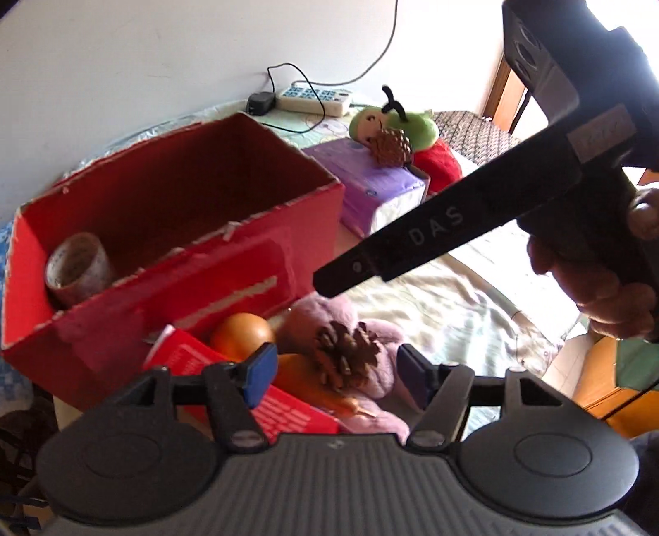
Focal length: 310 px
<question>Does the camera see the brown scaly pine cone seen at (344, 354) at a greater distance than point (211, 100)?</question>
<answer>No.</answer>
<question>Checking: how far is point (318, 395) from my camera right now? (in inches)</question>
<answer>7.8 inches.</answer>
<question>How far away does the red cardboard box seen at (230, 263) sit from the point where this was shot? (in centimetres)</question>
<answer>21.2 centimetres.</answer>
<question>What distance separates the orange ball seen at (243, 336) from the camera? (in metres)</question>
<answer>0.226 metres.</answer>
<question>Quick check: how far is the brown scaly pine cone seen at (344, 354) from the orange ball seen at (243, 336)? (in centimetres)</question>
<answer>8.1 centimetres.</answer>
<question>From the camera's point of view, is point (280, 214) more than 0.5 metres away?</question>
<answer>No.</answer>
